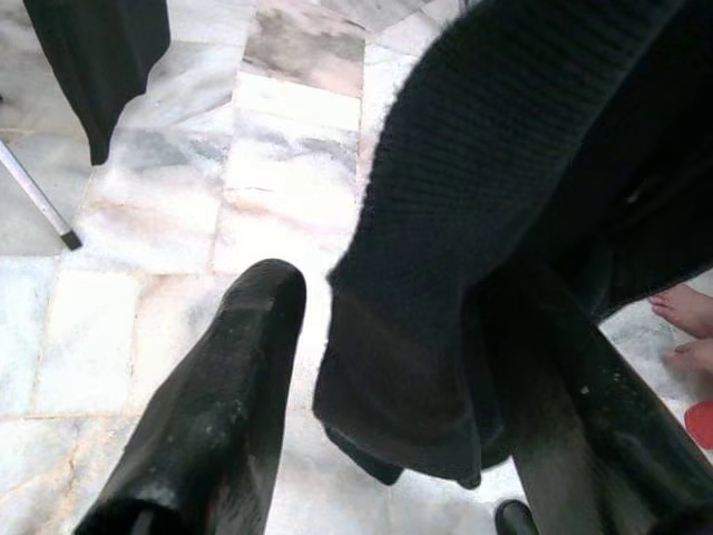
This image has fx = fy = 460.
**Question:** Who's farther from the camera here, the spot at pixel column 89, row 370 or the spot at pixel column 100, row 231?
**Answer:** The spot at pixel column 100, row 231.

**Question:** Who's farther from the camera here, the spot at pixel column 539, row 504 or the spot at pixel column 75, row 479?
**Answer:** The spot at pixel column 75, row 479.

**Question:** Who's farther from the camera here, the spot at pixel column 562, row 367 or the spot at pixel column 306, row 125?
**Answer:** The spot at pixel column 306, row 125.

**Question:** What's the 3D distance the spot at pixel column 75, row 479 to the spot at pixel column 89, row 370? Roughly is fine.
**Answer:** 16 cm.

**Question:** How far back from the lens is the spot at pixel column 373, row 177? Roughly is fine.
**Answer:** 6 cm.

